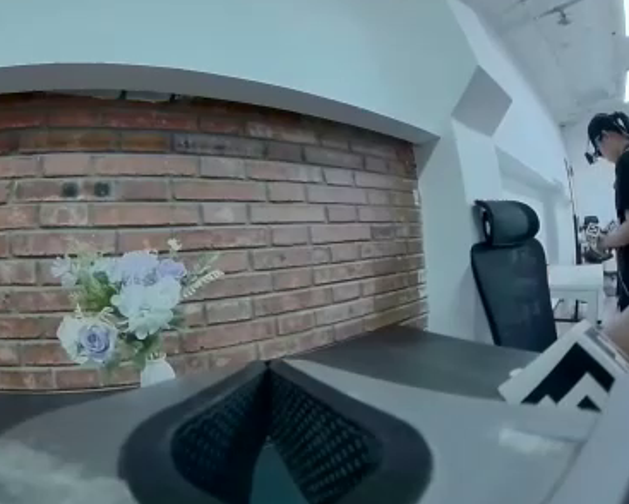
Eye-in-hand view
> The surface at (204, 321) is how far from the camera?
roughly 21.2 in
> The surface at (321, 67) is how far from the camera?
roughly 22.6 in
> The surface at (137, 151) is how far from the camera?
roughly 17.7 in
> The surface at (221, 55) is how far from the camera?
roughly 16.8 in
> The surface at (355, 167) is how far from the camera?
roughly 31.8 in
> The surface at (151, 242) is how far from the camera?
roughly 18.6 in
